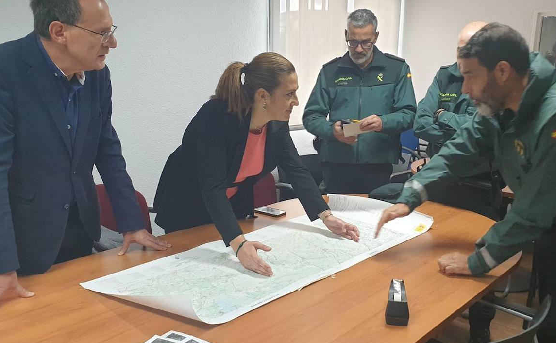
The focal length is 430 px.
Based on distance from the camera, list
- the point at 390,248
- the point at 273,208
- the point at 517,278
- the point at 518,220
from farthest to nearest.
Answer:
the point at 517,278, the point at 273,208, the point at 390,248, the point at 518,220

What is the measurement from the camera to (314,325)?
1.12 meters

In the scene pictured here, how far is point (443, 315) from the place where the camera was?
1.18m

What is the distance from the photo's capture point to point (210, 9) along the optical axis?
322 centimetres

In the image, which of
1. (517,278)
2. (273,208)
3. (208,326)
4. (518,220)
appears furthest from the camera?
(517,278)

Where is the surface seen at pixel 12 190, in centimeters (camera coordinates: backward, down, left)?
(-133, 6, 81)

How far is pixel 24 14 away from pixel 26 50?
131 centimetres

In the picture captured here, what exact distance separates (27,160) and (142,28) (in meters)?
1.78

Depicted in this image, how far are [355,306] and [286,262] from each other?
1.06 feet

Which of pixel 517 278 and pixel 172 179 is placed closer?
pixel 172 179

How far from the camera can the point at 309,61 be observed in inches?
166

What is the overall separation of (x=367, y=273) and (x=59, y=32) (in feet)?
4.03

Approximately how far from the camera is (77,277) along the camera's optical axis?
1376 millimetres

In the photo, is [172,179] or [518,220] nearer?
[518,220]

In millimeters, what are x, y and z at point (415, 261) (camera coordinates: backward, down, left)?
(-1524, 316, -487)

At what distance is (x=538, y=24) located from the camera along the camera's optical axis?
435 cm

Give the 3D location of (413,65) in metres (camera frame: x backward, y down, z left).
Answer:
(-5.34, -1.31, -1.69)

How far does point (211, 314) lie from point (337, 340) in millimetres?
335

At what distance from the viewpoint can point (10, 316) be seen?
45.2 inches

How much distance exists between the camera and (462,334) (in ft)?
8.06

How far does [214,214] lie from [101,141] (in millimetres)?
508

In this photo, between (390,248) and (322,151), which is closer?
(390,248)

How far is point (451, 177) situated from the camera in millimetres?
1760
